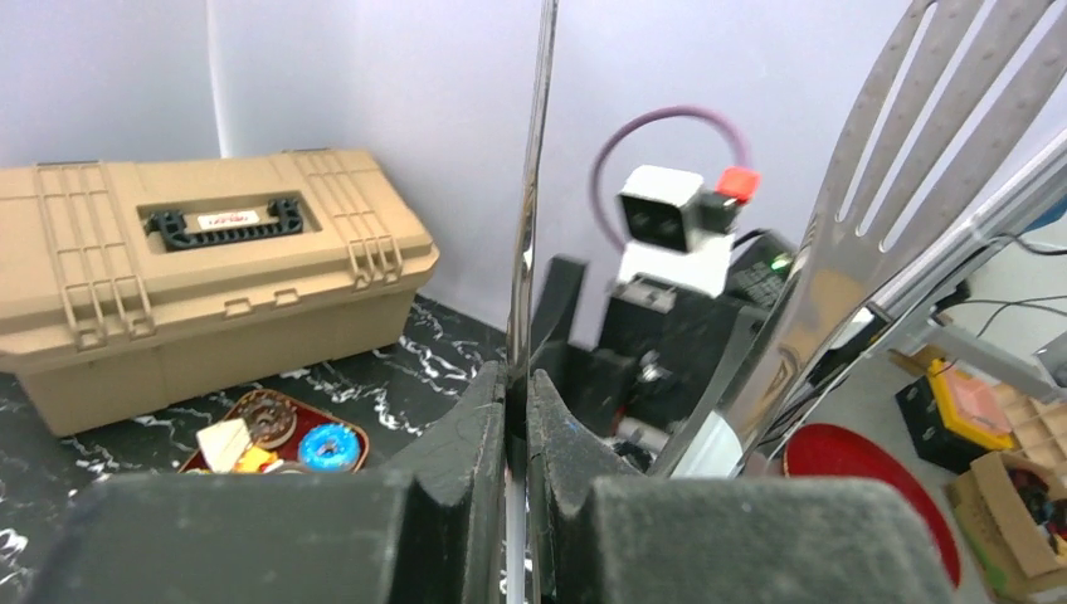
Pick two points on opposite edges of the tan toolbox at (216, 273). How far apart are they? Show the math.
True size ~ 27.0 cm
Edges: (211, 161), (223, 387)
Apparent size = sqrt((223 - 211)**2 + (387 - 161)**2) = 226 px
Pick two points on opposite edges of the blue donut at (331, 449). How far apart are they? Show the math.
True size ~ 7.0 cm
Edges: (298, 447), (360, 447)
Apparent size = 360 - 298 = 62 px
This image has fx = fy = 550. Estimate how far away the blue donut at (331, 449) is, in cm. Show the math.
Depth = focal length * true size / apparent size = 550 * 7.0 / 62 = 62.1 cm
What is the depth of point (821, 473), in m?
0.899
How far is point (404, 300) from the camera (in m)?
0.730
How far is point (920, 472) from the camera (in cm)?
200.4
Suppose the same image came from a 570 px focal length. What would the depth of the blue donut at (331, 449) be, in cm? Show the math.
Depth = focal length * true size / apparent size = 570 * 7.0 / 62 = 64.4 cm
